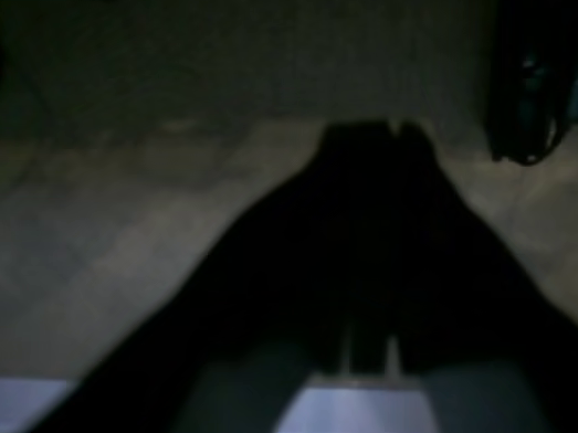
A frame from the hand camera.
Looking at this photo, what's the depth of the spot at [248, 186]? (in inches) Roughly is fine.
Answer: Estimated at 32 inches.
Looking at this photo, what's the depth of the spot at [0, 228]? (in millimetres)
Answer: 945 millimetres or so.
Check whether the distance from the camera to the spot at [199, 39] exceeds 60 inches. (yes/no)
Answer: no
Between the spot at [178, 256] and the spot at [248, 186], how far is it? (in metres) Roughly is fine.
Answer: It comes to 0.19 metres.
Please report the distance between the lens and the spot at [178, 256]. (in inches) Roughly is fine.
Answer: Around 37 inches.
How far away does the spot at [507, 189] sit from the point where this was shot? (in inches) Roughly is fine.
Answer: The camera is 30 inches from the spot at [507, 189].
